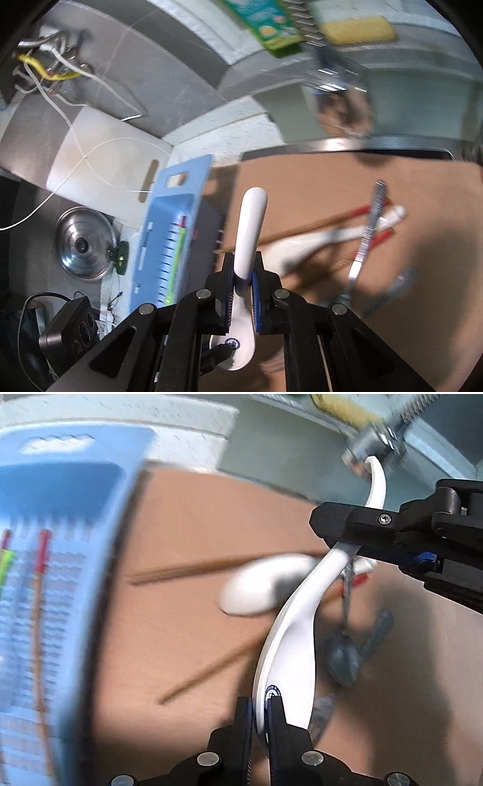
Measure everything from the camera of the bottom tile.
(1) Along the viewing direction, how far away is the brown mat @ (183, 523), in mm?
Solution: It's about 237 millimeters away.
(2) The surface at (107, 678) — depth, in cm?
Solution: About 16.0 centimeters from the camera.
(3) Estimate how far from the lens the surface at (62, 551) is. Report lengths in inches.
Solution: Roughly 8.2 inches.
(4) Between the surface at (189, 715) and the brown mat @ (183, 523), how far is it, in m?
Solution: I get 0.158 meters.
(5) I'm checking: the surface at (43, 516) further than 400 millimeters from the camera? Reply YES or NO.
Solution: NO
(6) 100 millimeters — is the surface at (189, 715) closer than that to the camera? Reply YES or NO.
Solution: NO
